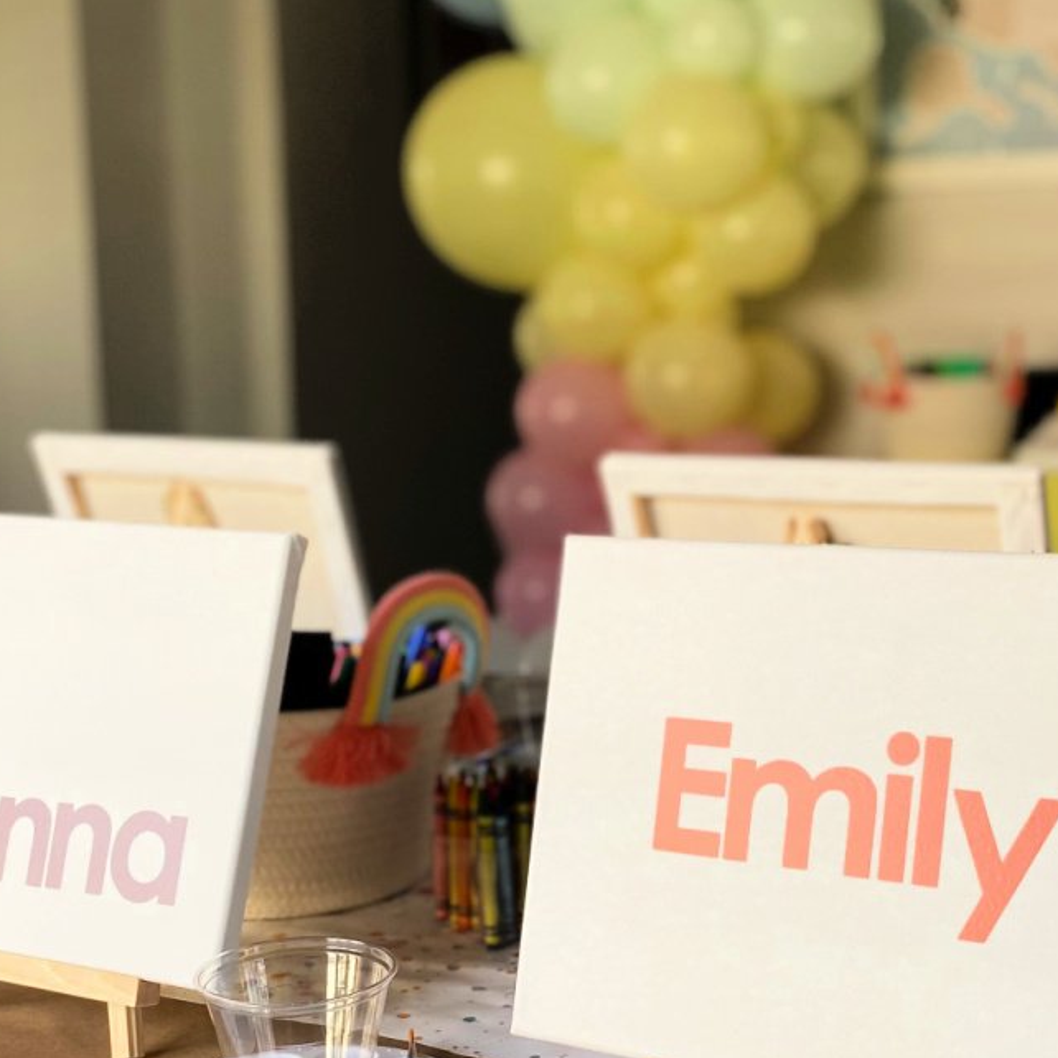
Prompt: Distance from camera: which is greater, the yellow balloon at 493,175 or the woven basket?
Response: yellow balloon

Prompt: Tell me how far it is between the spot at 491,343 and the yellow balloon at 493,175. [m]
Response: 0.65

Prompt: How long would a straight line from the woven basket at 348,818 to the spot at 744,694 be (m)?
Response: 0.35

Prompt: I'm trying to figure out if the spot at 374,440 or the spot at 744,694 is closer to the camera. Which?
Response: spot at 744,694

